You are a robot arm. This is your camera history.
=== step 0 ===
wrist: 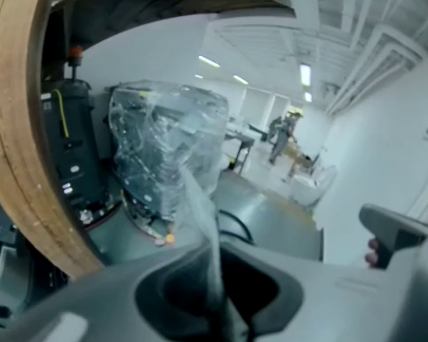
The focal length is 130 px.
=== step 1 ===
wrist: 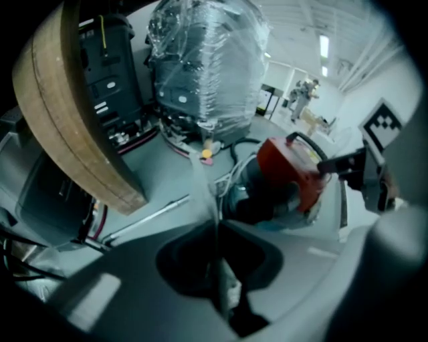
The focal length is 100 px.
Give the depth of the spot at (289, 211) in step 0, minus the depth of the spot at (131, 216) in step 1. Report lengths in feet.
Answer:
4.5
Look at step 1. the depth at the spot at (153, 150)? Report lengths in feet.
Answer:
2.4
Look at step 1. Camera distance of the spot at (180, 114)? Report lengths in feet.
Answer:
1.8
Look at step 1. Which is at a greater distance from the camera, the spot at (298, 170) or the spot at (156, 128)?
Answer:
spot at (156, 128)
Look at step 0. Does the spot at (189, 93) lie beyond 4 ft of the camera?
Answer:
No.
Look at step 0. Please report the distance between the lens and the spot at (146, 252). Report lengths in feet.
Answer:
2.7
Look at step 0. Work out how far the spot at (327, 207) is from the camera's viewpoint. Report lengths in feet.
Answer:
5.4
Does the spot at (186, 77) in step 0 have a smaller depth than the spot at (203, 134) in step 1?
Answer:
No.
